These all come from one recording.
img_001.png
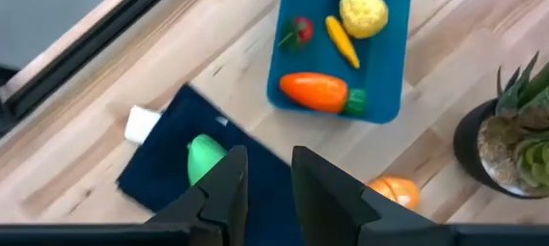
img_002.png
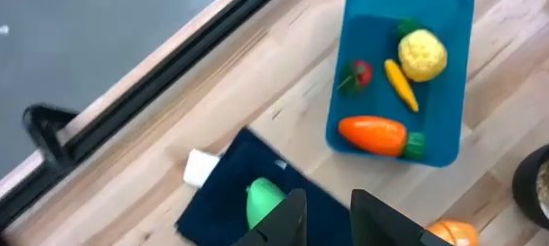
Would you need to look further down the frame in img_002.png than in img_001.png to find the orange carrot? yes
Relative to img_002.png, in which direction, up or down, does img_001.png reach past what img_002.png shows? down
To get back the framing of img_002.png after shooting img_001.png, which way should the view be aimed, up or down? up
